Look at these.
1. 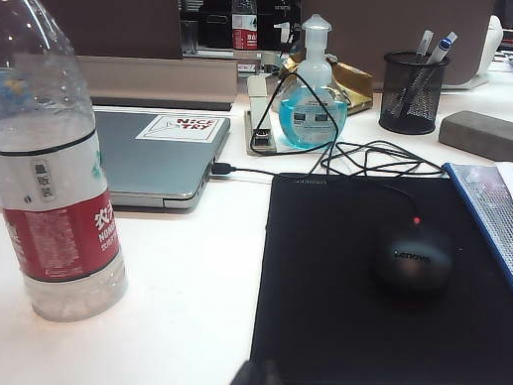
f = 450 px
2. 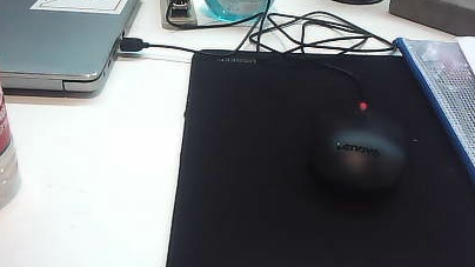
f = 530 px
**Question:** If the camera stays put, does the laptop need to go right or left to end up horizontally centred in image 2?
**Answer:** right

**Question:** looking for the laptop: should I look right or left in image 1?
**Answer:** left

